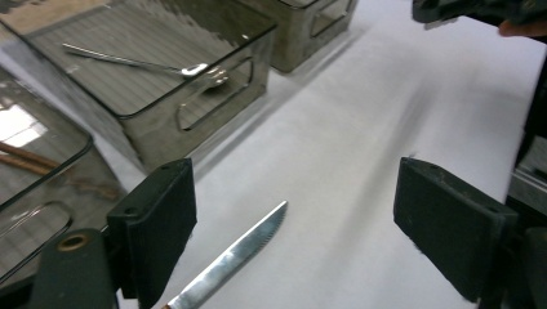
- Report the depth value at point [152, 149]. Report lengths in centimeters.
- around 20.1 centimeters
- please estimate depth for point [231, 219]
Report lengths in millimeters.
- around 216 millimeters
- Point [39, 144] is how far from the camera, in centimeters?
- around 23.2 centimeters
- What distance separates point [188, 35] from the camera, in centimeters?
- around 33.7 centimeters
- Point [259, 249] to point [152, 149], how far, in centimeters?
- around 10.5 centimeters
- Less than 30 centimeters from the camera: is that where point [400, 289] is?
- yes
